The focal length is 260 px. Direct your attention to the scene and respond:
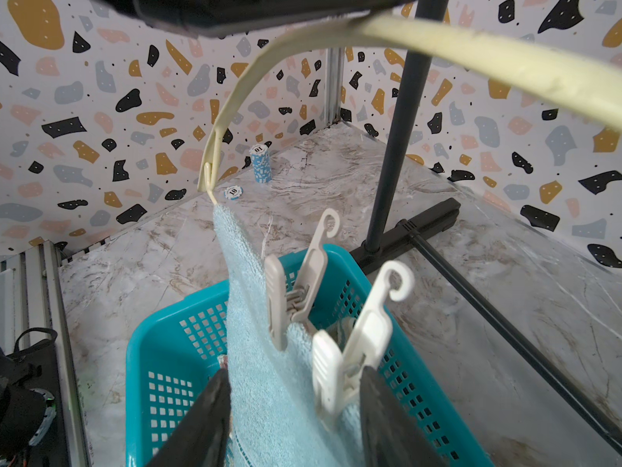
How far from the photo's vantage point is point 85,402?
0.316 m

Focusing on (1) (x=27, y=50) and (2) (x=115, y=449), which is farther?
(1) (x=27, y=50)

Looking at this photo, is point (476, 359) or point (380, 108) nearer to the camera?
point (476, 359)

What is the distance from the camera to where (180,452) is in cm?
5.9

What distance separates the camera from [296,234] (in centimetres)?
48.3

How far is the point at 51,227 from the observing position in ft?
1.533

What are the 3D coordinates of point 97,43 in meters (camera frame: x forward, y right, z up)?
(0.382, -0.332, 0.275)

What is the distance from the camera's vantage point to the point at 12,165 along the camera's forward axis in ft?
1.271

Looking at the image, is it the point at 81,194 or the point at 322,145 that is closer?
the point at 81,194

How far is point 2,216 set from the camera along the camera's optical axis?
1.355 feet

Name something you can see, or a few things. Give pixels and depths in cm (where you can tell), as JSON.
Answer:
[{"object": "light-blue towel", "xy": [251, 304]}, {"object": "teal basket", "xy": [138, 347], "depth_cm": 25.6}]

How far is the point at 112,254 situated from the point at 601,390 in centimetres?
73.3

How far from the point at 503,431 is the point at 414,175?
0.428 m

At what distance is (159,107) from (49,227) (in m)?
0.298

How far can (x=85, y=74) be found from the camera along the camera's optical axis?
1.281ft

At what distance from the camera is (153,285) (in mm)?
416

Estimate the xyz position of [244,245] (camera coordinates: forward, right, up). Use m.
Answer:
(0.149, -0.039, -0.006)

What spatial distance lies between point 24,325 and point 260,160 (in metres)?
0.461
